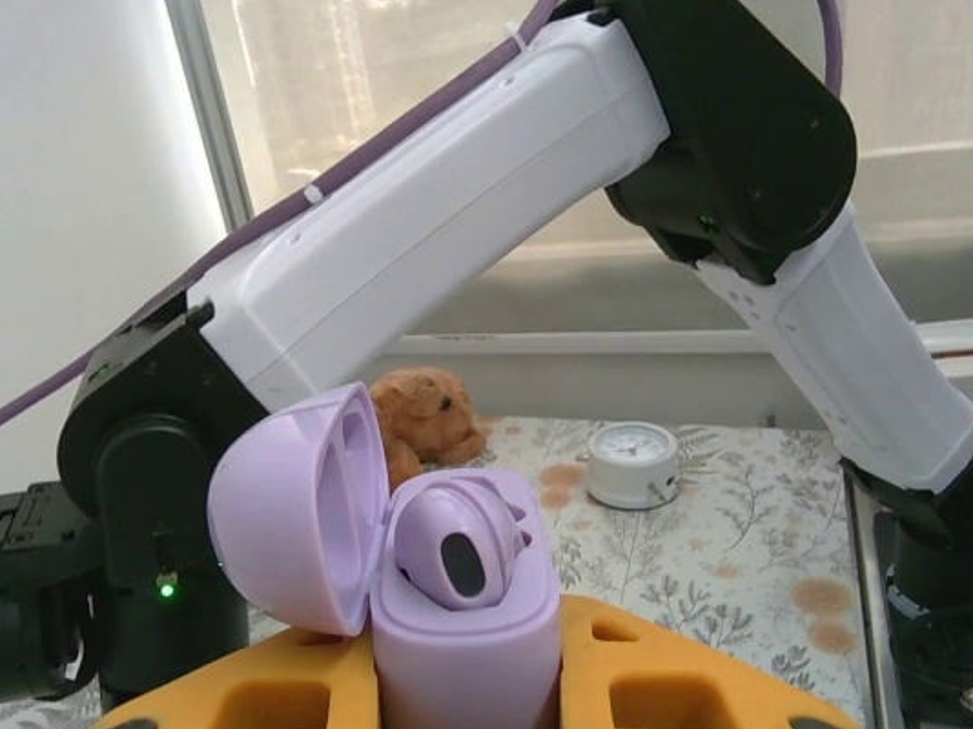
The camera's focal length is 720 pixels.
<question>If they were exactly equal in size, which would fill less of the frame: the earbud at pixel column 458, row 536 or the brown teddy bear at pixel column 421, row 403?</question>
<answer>the brown teddy bear</answer>
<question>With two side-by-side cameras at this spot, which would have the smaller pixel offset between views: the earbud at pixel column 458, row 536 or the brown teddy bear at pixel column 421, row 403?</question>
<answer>the brown teddy bear</answer>
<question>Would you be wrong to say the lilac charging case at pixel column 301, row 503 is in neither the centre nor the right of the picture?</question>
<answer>no</answer>
